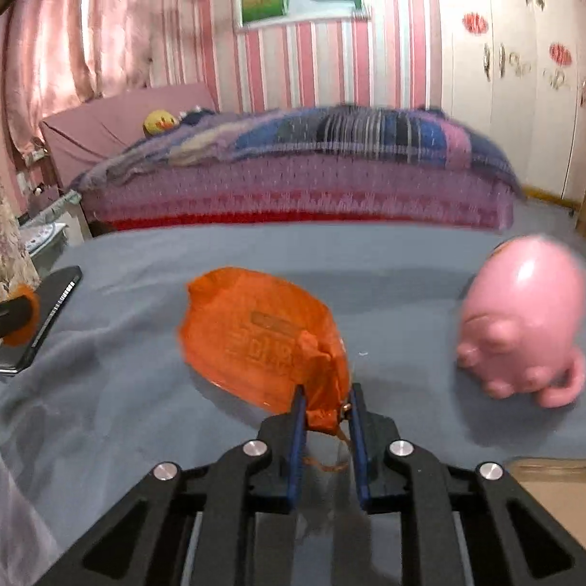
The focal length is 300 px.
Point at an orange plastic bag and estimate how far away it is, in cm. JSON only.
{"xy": [257, 335], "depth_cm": 14.9}
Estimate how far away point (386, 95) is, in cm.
215.0
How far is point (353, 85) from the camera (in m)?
2.140
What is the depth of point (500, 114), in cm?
156.7
